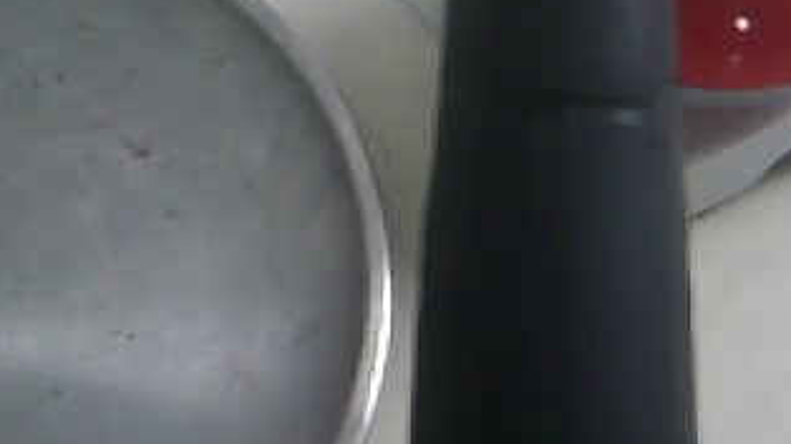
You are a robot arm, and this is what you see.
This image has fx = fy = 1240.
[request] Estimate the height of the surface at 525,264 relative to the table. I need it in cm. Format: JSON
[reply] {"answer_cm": 15.0}
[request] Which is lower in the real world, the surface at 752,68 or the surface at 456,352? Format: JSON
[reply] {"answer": "surface at 752,68"}
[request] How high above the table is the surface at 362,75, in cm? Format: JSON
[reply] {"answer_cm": 0.0}
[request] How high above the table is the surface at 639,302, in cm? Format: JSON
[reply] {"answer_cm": 14.9}
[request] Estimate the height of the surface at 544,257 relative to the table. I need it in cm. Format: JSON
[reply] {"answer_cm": 15.0}
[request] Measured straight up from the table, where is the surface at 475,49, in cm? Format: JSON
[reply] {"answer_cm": 15.2}
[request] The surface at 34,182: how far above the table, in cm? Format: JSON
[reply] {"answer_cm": 0.0}
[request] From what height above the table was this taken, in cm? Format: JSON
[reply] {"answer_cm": 21.9}
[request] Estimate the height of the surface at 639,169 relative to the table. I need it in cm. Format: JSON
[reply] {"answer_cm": 15.1}
